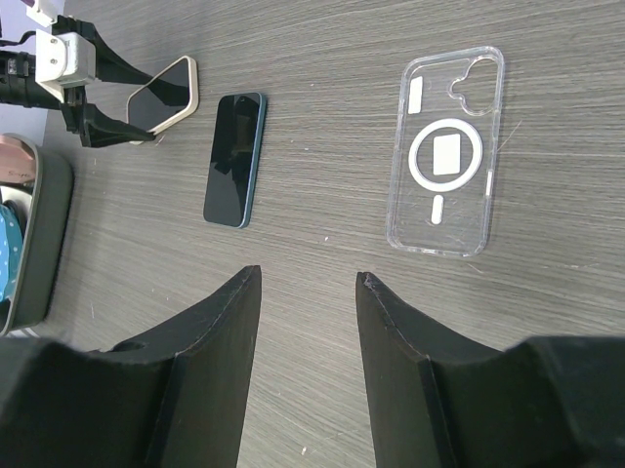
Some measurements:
<question>To get my fingers lined up with the phone case seen at (445, 140), which way and how far do I move sideways? Report lengths in mm.</question>
<answer>Right by 102 millimetres</answer>
<question>Robot, how far forward along the gripper's axis is the phone case seen at (445, 140) from your fingertips? Report lengths in mm.</question>
<answer>159 millimetres</answer>
